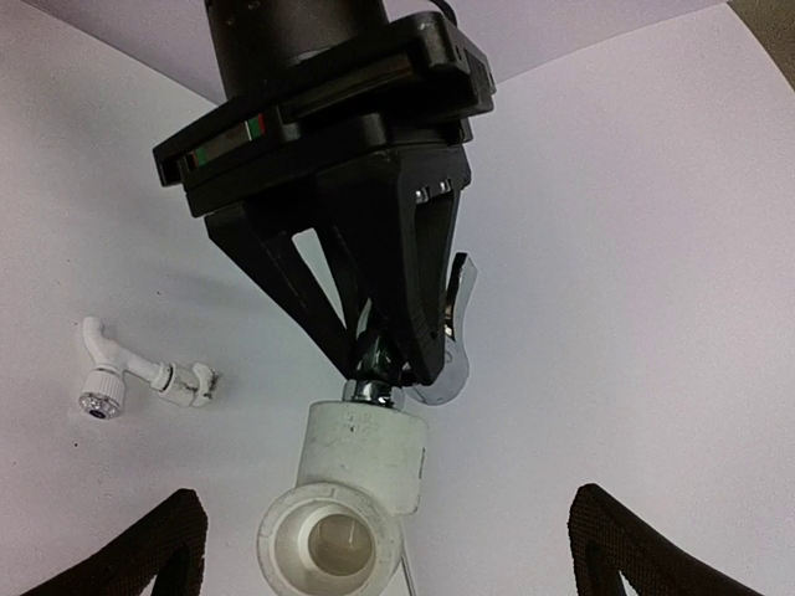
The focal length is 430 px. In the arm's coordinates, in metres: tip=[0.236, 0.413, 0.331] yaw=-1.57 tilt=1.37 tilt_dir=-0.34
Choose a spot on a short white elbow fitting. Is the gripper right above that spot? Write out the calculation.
Short white elbow fitting: pixel (329, 540)
Spot straight below the gripper: (352, 518)
Gap right in the image ≈ 0.004 m
Gap up in the image ≈ -0.005 m
Image right, in the arm's axes = (cos(yaw), sin(yaw)) = (cos(-1.57), sin(-1.57)) = (0.001, -1.000)
Image up, in the arm's axes = (-sin(yaw), cos(yaw)) = (1.000, 0.001)
Move = gap right × image right + gap up × image up = 0.004 × (0.001, -1.000) + (-0.005) × (1.000, 0.001) = (-0.005, -0.004) m
Goal = tip + move = (0.236, 0.413) + (-0.005, -0.004) = (0.231, 0.409) m
Length of the move = √((-0.005)² + (-0.004)²) = 0.006 m
Lined up (within 0.02 m)? 0.006 < 0.02, so yes
